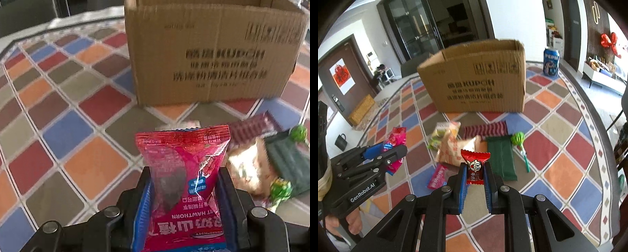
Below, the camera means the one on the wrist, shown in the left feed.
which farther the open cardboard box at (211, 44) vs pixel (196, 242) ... open cardboard box at (211, 44)
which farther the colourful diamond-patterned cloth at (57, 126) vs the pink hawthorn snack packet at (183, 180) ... colourful diamond-patterned cloth
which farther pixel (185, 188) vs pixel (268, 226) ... pixel (185, 188)
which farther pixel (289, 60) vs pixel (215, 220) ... pixel (289, 60)
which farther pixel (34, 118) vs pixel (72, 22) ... pixel (72, 22)
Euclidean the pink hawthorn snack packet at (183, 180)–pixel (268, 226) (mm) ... 48
